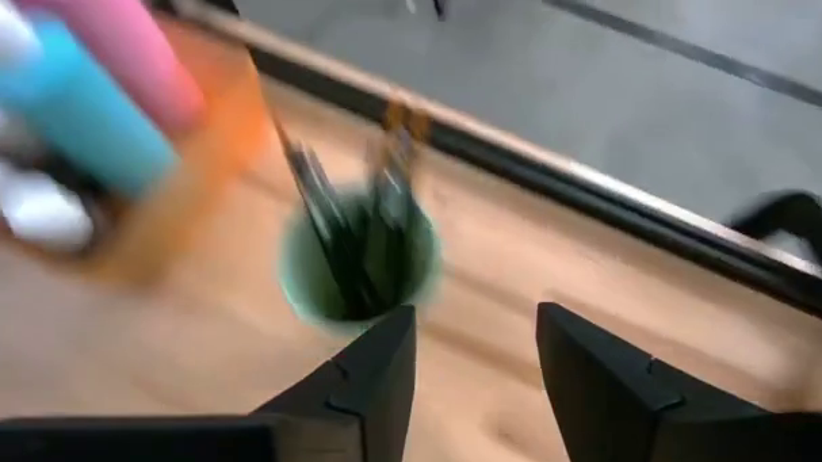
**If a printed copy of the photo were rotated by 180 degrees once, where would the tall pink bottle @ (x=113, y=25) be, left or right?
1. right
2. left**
1

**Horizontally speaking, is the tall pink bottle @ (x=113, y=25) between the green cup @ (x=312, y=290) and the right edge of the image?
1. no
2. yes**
1

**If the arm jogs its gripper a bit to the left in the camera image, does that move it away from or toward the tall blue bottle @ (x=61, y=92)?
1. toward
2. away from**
1

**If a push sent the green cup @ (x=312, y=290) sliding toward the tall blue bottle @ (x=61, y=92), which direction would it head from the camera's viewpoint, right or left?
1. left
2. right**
1

